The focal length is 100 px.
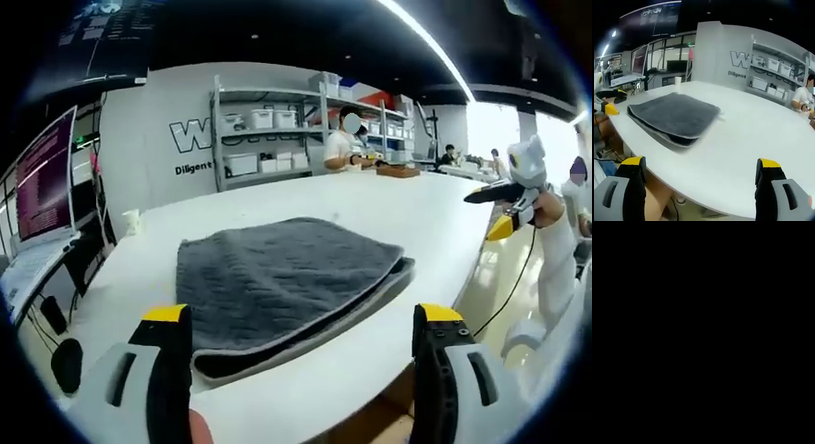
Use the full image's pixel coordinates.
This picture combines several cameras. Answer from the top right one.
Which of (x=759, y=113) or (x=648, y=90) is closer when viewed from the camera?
(x=759, y=113)

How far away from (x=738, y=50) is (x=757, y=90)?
1288 millimetres

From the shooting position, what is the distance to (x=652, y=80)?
2158 mm

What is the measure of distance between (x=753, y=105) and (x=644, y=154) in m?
0.761

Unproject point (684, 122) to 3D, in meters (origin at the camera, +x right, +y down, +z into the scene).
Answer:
(-0.074, 0.043, 0.348)

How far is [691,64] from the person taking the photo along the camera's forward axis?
8.761 ft

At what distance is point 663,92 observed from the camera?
2.265 ft

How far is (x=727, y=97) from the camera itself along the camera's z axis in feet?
2.488

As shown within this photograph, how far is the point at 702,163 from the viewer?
0.689ft

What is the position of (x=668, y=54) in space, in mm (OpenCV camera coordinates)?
(-1582, -2589, 3671)

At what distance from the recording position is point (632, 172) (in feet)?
0.194

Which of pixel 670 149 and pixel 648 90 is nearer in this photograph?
pixel 670 149

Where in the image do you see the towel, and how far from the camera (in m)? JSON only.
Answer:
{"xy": [674, 115], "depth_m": 0.382}

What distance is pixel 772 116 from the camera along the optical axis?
0.562 m

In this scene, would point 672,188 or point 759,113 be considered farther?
point 759,113

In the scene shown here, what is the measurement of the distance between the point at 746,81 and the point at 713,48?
55.99 inches

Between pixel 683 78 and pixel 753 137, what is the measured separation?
2986 millimetres

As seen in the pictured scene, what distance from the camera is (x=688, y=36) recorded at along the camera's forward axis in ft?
9.931
